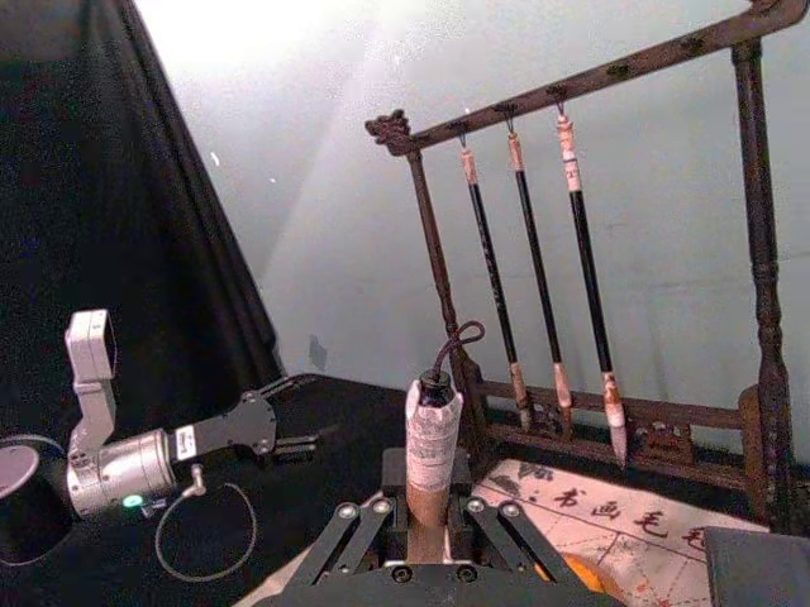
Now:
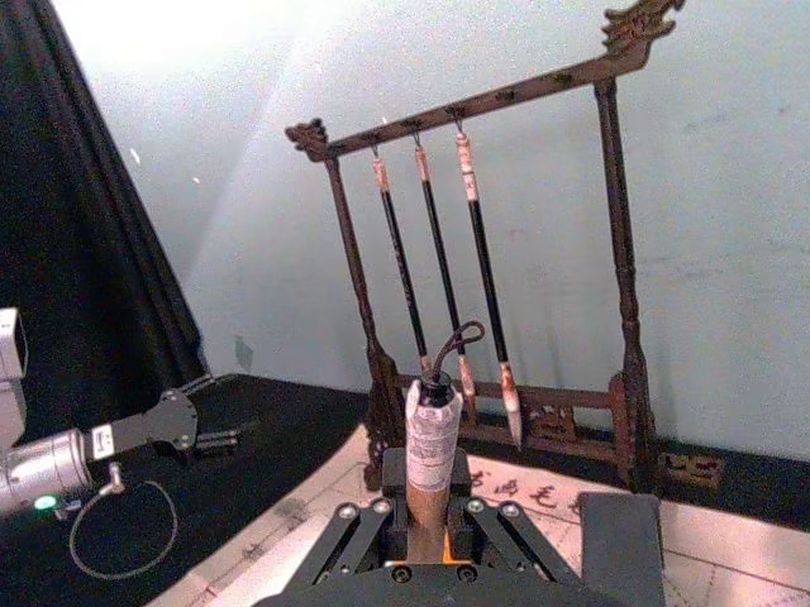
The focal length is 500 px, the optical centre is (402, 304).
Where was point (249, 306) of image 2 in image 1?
[324, 306]
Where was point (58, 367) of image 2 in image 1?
[144, 364]
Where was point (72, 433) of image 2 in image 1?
[157, 433]
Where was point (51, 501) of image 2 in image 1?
[138, 500]
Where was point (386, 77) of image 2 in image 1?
[474, 62]
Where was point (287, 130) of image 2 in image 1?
[367, 124]
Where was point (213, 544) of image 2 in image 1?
[293, 553]
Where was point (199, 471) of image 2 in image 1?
[278, 476]
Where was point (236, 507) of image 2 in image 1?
[315, 515]
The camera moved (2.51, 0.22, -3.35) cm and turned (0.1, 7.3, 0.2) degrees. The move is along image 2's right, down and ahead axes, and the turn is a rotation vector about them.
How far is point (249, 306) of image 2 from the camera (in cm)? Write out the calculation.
Match in image 1: (324, 306)
Lens distortion: small
Without the rotation = (324, 306) rotated by (-0.1, -7.3, -0.2) degrees = (257, 307)
Shift in x = 257 − 249 = 8 px, too small to triangulate
Depth ≈ 87.9 cm
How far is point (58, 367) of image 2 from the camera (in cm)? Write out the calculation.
Match in image 1: (144, 364)
Lens distortion: small
Without the rotation = (144, 364) rotated by (-0.1, -7.3, -0.2) degrees = (57, 371)
Shift in y = 371 − 367 = 4 px, too small to triangulate
Depth ≈ 91.1 cm
